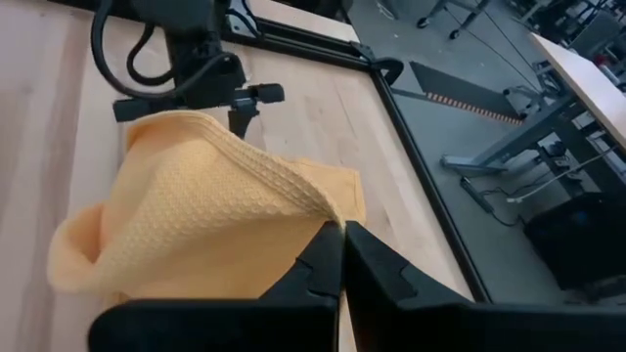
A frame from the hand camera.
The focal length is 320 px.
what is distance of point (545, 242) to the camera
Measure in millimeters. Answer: about 2053 millimeters
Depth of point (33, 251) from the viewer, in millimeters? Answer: about 289 millimeters
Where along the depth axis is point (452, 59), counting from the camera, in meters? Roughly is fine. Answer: about 3.13 meters
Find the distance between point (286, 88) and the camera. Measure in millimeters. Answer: about 578 millimeters
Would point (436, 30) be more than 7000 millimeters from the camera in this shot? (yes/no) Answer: no
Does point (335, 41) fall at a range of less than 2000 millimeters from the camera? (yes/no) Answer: yes
